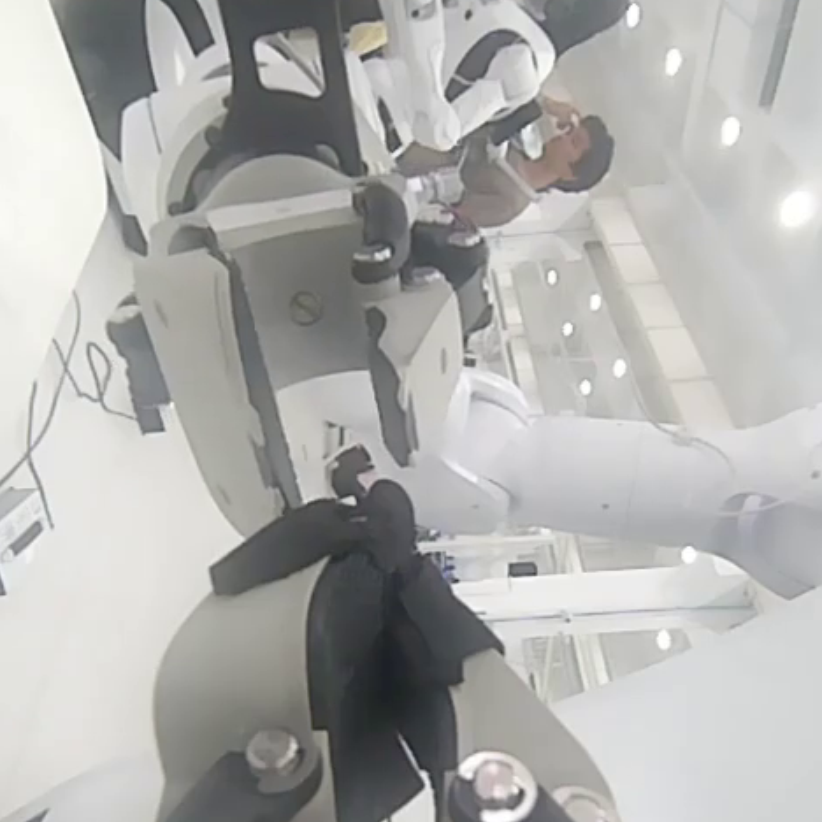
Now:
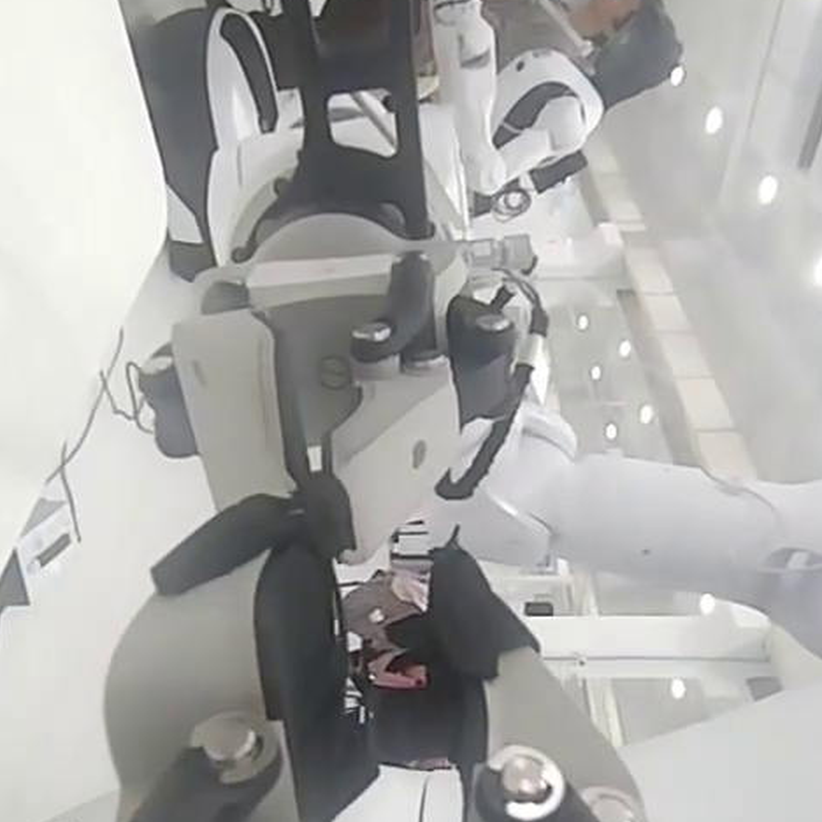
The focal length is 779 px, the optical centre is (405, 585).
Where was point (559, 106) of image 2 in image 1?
[510, 54]
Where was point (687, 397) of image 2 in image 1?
[659, 348]
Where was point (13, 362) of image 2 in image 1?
out of view
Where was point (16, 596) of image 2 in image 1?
out of view
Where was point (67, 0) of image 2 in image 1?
out of view
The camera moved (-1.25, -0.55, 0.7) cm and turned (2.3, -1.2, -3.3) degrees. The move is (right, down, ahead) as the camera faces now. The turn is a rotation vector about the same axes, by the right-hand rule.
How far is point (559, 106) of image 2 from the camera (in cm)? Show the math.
Match in image 1: (510, 54)
Lens distortion: small
With the camera's turn undone = (510, 54) rotated by (-2.3, 1.2, 3.3) degrees = (553, 104)
Shift in x = 553 - 559 = -6 px, too small to triangulate
Depth by eye ≈ 208.9 cm
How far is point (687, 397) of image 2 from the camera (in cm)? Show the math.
Match in image 1: (659, 348)
Lens distortion: small
With the camera's turn undone = (659, 348) rotated by (-2.3, 1.2, 3.3) degrees = (687, 396)
Shift in y = 396 - 397 = -1 px, too small to triangulate
Depth by eye ≈ 572.0 cm
